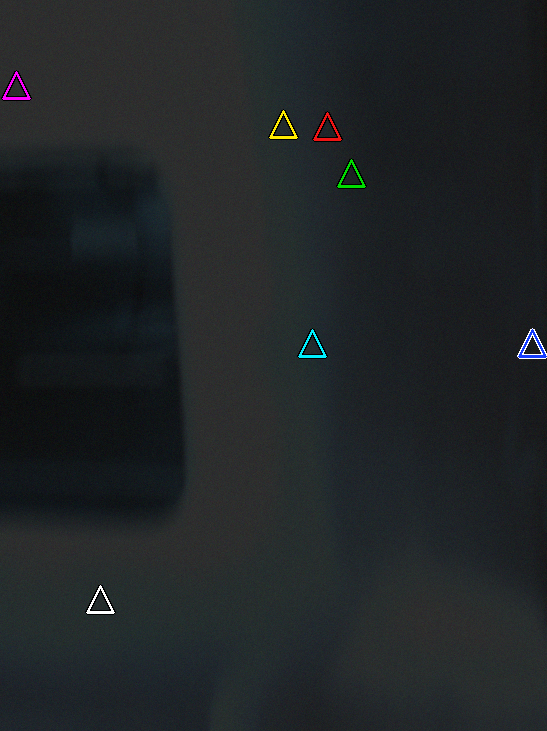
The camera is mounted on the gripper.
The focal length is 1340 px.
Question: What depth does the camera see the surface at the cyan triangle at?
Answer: around 12.3 centimeters

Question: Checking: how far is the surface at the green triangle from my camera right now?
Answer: around 11.9 centimeters

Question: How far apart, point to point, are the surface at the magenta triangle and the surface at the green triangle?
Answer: around 3.4 centimeters

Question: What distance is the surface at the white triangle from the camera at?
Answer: around 13.4 centimeters

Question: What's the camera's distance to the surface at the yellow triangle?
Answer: around 12.0 centimeters

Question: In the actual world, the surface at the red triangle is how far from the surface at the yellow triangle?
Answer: around 0.4 centimeters

